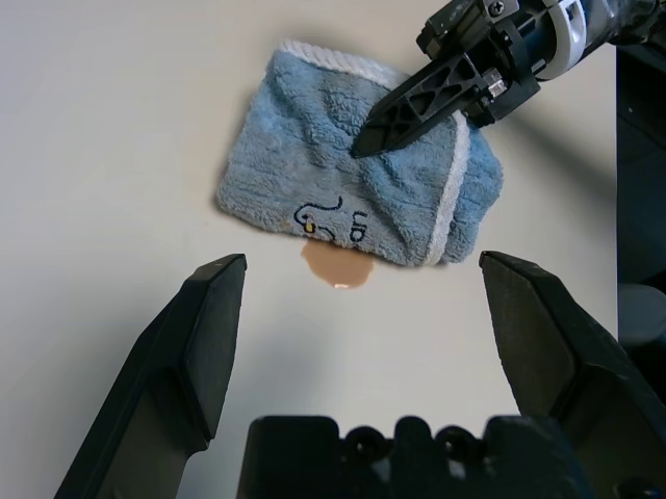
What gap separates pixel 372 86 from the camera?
24.8 cm

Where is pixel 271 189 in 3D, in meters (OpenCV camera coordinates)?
(-0.038, -0.038, 0.249)

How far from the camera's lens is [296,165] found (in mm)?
252

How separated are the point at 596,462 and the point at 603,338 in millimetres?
22

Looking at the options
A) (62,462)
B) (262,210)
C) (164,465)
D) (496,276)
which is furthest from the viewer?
(262,210)

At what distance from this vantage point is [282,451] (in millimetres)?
56

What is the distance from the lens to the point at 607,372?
0.071 m

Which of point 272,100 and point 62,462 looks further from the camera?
point 272,100

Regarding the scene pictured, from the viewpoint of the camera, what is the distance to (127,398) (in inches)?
2.79

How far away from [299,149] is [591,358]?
209 millimetres

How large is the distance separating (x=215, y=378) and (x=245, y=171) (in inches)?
6.85

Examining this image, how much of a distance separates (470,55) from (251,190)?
0.146 meters

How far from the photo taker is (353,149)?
0.815ft

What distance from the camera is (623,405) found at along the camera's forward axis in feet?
0.224

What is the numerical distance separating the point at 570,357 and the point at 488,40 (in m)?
0.200

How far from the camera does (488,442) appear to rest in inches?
2.23

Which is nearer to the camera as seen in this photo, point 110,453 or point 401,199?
point 110,453

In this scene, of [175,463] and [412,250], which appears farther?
[412,250]

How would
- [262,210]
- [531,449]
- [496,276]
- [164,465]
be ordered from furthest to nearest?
[262,210]
[496,276]
[164,465]
[531,449]

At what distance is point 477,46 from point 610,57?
35.7cm

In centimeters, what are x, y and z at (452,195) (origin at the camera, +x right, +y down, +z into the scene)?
(7.1, -3.3, 24.6)

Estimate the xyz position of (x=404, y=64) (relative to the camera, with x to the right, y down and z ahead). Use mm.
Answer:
(61, -161, 352)

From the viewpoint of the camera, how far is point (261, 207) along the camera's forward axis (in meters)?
0.248
